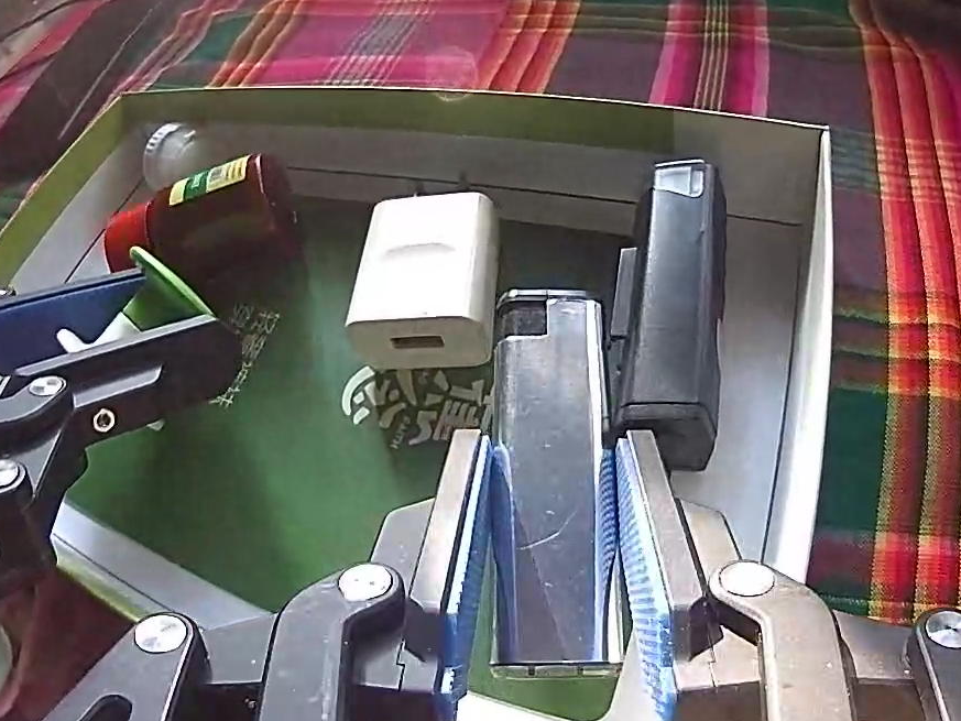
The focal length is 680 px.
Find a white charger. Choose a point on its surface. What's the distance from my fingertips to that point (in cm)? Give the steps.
Where the fingertips would meet: at (551, 467), depth ≈ 12.9 cm
White charger: at (425, 284), depth ≈ 15.2 cm
Forward = object depth - fingertip depth = 15.2 - 12.9 = 2.3 cm
Right of the fingertips ≈ -2.8 cm
Down from the fingertips ≈ -3.6 cm
Straight-line distance = √(forward² + right² + down²) = √(2.3² + (-2.8)² + (-3.6)²) = 5.1 cm
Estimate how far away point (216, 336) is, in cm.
13.4
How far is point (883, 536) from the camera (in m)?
0.123
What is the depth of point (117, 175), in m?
0.218
